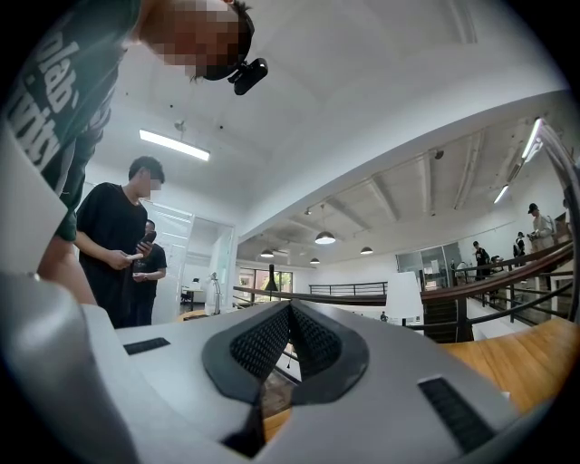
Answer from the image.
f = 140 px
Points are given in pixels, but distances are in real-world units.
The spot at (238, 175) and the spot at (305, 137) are 7 ft apart.
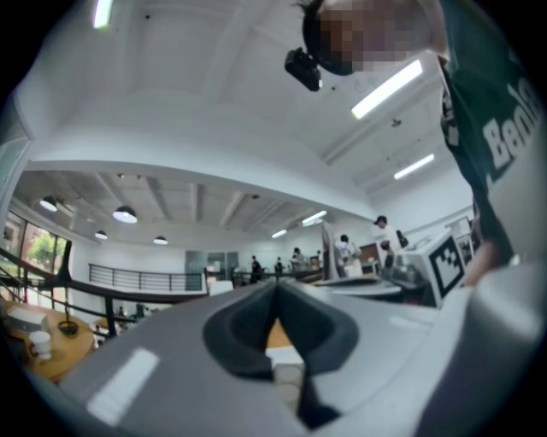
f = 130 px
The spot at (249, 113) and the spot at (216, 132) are 3 ft apart.
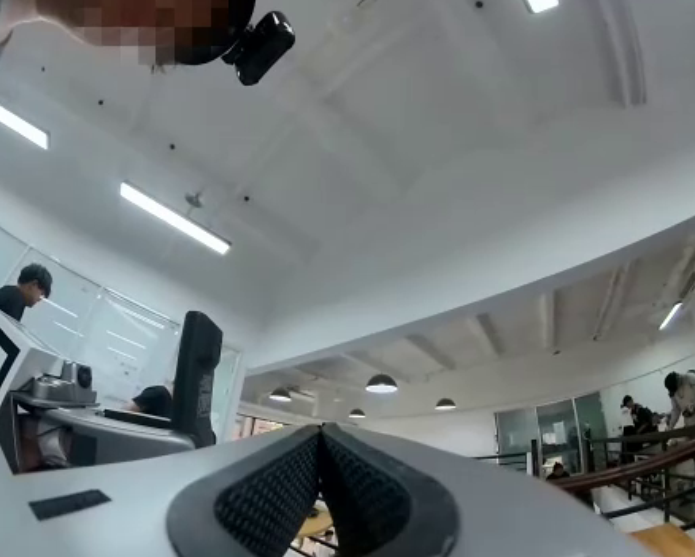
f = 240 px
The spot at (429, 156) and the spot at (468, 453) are 23 ft apart.
